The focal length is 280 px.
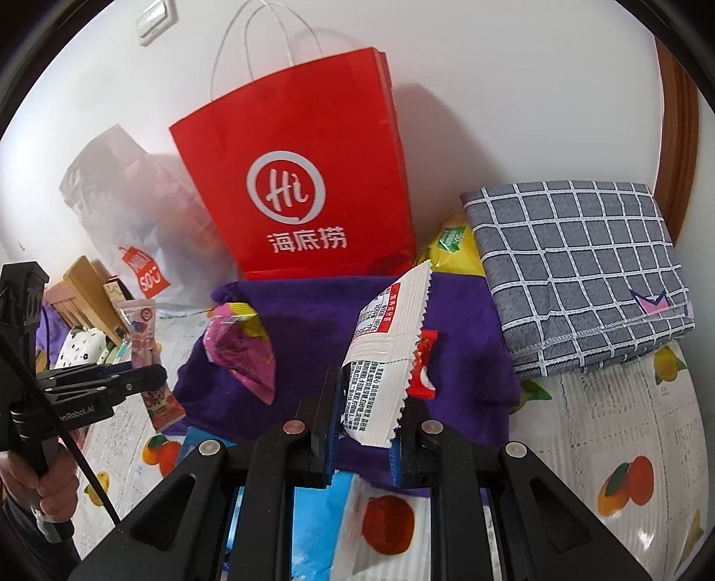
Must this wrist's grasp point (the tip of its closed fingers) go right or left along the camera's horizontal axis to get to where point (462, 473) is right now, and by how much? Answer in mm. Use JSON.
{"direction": "right", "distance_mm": 23}

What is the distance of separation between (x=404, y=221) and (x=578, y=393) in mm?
248

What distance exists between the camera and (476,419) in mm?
199

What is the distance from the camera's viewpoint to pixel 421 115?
0.922 ft

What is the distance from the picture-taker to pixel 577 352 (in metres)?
0.193

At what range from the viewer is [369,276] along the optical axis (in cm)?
31.1

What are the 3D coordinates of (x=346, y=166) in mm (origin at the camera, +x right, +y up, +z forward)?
(-15, 123, 225)

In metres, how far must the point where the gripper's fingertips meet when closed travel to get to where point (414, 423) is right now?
0.052

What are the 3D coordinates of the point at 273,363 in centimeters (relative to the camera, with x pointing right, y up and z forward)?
(-9.3, -6.1, 27.1)

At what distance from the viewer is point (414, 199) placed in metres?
0.363

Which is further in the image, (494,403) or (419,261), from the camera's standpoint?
(419,261)

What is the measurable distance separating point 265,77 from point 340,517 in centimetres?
33.4

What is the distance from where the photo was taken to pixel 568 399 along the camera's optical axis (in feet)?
0.644

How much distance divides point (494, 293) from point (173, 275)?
0.399 metres

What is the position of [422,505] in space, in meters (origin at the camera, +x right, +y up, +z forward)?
(0.046, -0.157, 0.170)

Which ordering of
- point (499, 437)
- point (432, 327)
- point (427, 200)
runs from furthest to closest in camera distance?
point (427, 200)
point (432, 327)
point (499, 437)

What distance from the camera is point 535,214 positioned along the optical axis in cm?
26.9

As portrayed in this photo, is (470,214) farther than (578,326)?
Yes

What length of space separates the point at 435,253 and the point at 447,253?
1.4 cm

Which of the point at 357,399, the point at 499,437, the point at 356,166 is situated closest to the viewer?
the point at 357,399

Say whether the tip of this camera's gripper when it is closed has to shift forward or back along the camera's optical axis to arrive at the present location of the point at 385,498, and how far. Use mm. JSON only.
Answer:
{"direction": "forward", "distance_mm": 50}

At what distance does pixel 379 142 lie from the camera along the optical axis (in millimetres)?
205

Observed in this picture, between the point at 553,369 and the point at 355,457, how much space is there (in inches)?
7.32

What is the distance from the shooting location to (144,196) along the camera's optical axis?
0.244 meters

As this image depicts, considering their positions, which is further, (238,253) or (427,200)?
(427,200)

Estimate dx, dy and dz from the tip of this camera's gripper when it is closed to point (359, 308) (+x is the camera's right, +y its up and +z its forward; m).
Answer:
(-0.006, 0.032, 0.190)

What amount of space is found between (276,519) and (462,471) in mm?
44
